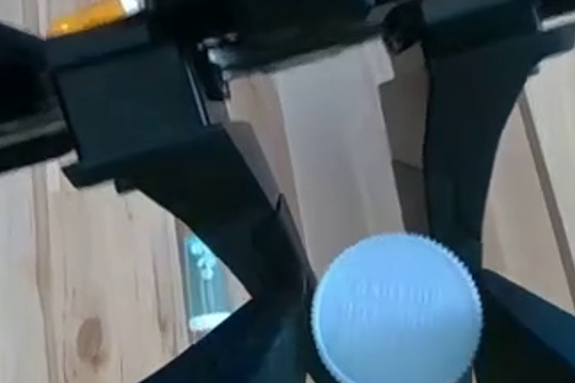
If the arm reached for the image centre instead of the white cap at <394, 314>, which way would it be off from the white cap at <394, 314>, right or left? Return JSON.
Answer:
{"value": "left"}
Would someone who claims the white cap at <394, 314> lies right of the image centre be mistaken? Return JSON.
Answer:
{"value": "no"}
